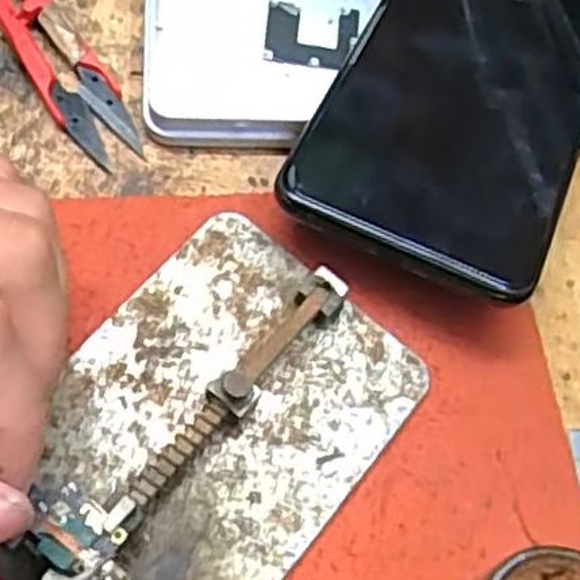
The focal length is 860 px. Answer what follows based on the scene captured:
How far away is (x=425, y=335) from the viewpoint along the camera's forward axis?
0.854ft

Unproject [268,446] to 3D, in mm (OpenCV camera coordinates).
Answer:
(-6, 42, 239)

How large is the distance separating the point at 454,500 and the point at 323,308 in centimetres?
6.2

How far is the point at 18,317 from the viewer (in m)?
0.187

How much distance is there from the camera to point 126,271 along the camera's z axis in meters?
0.256

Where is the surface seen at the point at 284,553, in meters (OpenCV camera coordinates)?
(-0.002, 0.067, 0.230)

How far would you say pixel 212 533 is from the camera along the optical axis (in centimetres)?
22.8

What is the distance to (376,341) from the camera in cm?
25.5

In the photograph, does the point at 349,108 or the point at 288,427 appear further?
the point at 349,108

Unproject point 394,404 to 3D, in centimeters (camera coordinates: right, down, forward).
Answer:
(2.8, 3.1, 24.8)

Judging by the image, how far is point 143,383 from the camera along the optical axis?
0.786 ft

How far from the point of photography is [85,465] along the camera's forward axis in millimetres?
229

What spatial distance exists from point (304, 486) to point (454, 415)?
0.049 m

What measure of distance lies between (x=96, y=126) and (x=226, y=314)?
0.080m

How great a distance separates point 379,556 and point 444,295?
0.076 meters

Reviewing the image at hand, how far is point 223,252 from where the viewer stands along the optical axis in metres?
0.258

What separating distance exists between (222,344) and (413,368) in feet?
0.179

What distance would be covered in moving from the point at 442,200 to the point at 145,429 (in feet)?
0.348

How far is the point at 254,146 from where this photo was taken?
27.9 cm
